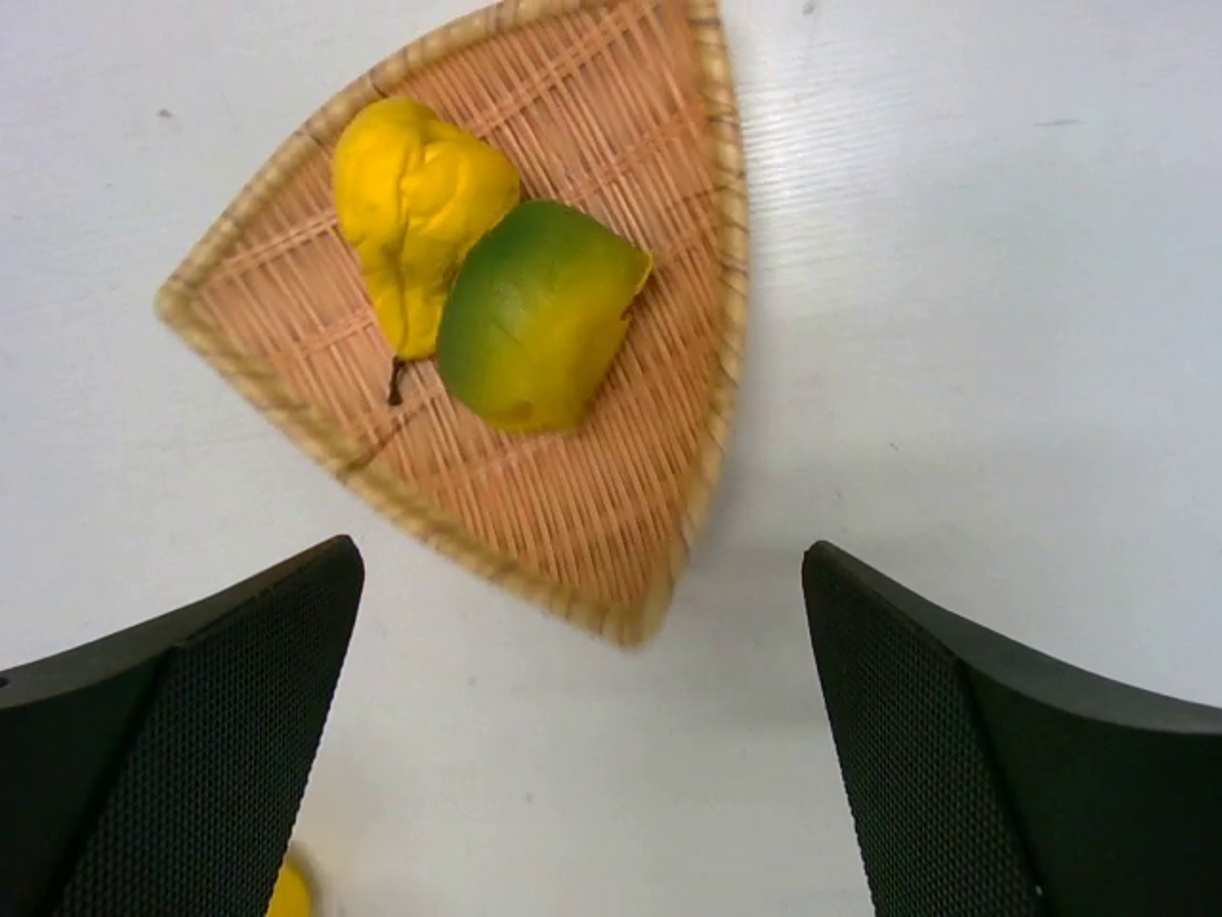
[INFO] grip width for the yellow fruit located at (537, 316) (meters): 0.057
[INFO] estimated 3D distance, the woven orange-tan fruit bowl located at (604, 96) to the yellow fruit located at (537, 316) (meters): 0.090
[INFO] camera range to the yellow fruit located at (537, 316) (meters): 0.234
